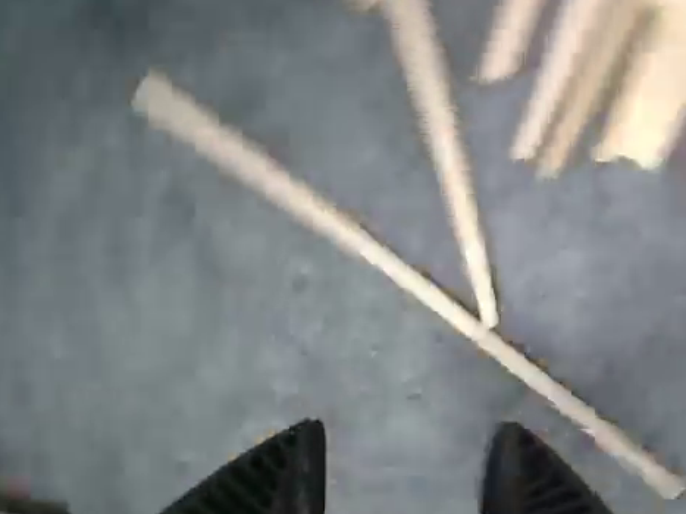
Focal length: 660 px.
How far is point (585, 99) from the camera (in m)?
0.16
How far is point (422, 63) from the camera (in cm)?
15.7
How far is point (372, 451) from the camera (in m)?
0.21
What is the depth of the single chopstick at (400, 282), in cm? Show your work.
Real size: about 19.8 cm
Endpoints: (138, 85), (680, 494)
Size in pixels = sqrt((680 - 138)^2 + (494 - 85)^2) = 679 px
Distance from the camera = focal length * real size / size in pixels = 660 * 19.8 / 679 = 19.2 cm
